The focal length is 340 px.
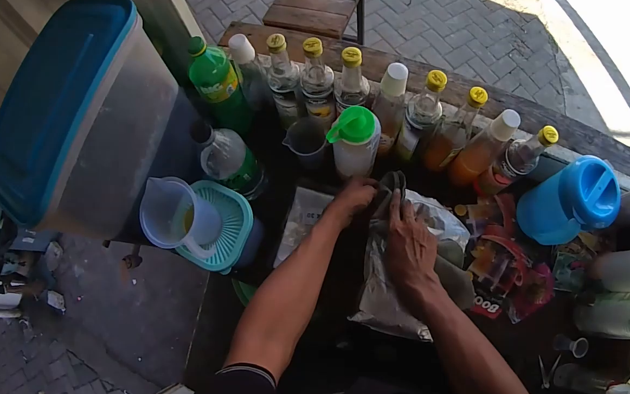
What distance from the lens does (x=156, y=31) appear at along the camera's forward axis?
0.583 meters

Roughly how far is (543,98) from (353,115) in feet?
5.856

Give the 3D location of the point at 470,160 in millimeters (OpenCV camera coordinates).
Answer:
(282, -66, 564)

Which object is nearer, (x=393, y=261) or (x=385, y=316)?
(x=393, y=261)

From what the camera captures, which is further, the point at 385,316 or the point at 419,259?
the point at 385,316

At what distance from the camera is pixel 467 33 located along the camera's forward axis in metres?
1.746

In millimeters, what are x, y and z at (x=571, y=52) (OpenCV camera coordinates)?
(1731, -1011, 1646)

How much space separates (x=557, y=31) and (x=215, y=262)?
256.1 cm

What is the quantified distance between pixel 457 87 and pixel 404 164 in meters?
0.191

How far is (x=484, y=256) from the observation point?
0.599 meters

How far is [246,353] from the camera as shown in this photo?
0.342m

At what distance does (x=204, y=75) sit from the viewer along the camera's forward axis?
0.522 m

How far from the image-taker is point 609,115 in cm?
150.0

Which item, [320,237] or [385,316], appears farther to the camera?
[385,316]

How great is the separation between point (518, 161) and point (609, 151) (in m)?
0.329

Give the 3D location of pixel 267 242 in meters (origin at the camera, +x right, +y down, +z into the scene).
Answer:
(-0.097, 0.091, 0.667)

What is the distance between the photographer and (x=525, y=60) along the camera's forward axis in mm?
1682

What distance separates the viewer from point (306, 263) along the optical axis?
446 mm

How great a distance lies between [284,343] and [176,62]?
0.590 meters

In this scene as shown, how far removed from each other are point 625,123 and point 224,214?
2.411 meters

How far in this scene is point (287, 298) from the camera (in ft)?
1.313
